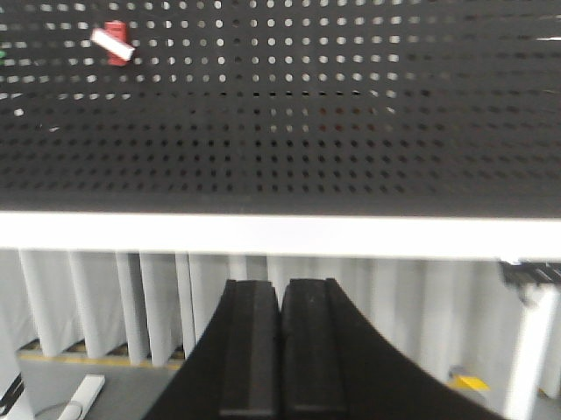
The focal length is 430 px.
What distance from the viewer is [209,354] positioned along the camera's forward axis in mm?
83

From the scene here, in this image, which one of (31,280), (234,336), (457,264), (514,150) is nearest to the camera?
(234,336)

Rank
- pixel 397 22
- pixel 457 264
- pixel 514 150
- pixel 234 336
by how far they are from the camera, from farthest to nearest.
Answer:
1. pixel 457 264
2. pixel 514 150
3. pixel 397 22
4. pixel 234 336

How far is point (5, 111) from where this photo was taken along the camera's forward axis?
17.91 inches

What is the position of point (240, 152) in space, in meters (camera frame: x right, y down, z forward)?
(-0.042, -0.046, 0.453)

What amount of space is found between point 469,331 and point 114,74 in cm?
124.3

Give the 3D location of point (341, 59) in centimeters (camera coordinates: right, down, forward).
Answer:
(5.8, -13.0, 41.2)

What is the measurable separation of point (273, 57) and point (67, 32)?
20.1 centimetres

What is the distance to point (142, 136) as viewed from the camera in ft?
1.488

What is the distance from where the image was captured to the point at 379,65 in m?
0.411

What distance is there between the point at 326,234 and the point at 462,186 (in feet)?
0.490

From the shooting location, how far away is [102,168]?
0.471 m

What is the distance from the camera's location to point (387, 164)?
448 mm

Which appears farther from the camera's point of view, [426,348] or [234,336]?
[426,348]

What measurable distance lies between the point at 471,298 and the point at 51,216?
45.12 inches

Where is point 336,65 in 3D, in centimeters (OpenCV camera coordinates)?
(5.3, -12.5, 41.4)

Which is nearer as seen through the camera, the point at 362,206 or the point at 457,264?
the point at 362,206

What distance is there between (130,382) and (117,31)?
1.232m

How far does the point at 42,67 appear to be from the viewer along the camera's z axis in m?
0.434

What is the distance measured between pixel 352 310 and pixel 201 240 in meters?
0.381

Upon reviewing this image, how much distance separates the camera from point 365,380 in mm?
74

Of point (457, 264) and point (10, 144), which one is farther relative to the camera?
point (457, 264)

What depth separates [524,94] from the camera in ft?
1.369
